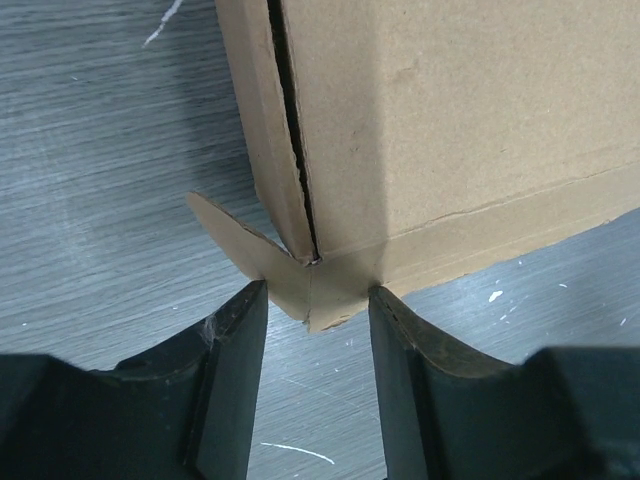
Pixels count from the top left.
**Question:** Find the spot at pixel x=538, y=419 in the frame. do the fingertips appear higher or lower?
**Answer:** The fingertips are higher in the frame.

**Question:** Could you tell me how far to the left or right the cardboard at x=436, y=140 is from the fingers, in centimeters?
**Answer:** About 3.2 cm right.

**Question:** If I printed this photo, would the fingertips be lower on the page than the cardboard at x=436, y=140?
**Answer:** Yes.

